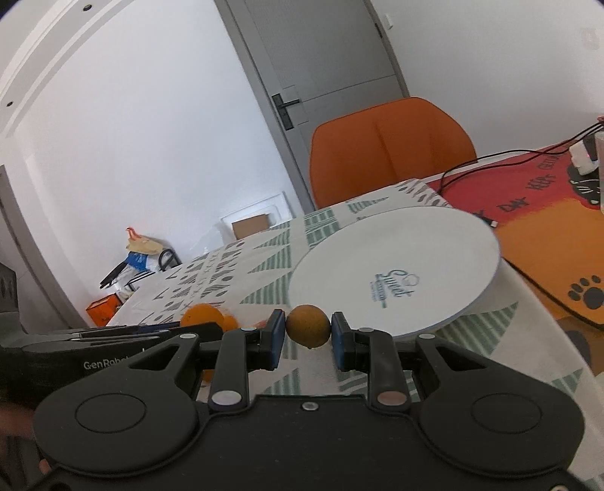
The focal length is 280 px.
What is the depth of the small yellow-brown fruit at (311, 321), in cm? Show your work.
Physical size ≈ 1.9 cm
Edges: (300, 344), (318, 308)
Apparent size = √((318 - 300)² + (344 - 308)²) = 40 px
Depth = focal length · physical size / apparent size = 280 · 1.9 / 40 = 13.3 cm
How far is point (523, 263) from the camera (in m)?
0.22
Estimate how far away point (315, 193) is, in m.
0.72
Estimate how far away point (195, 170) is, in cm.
168.6
